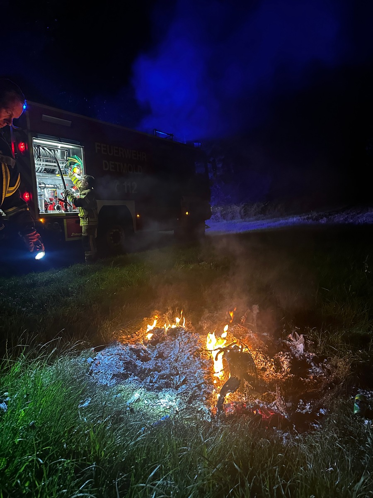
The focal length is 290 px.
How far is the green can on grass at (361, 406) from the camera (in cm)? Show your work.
Opposite edges: (362, 394), (359, 416)
Physical size ≈ 17.7 cm
Size in pixels = sqrt((362 - 359)^2 + (416 - 394)^2) = 22 px
Distance = focal length * physical size / size in pixels = 290 * 17.7 / 22 = 233.3 cm
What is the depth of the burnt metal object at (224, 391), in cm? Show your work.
Opposite edges: (240, 379), (217, 414)
Physical size ≈ 36.4 cm
Size in pixels = sqrt((240 - 217)^2 + (414 - 379)^2) = 42 px
Distance = focal length * physical size / size in pixels = 290 * 36.4 / 42 = 251.3 cm
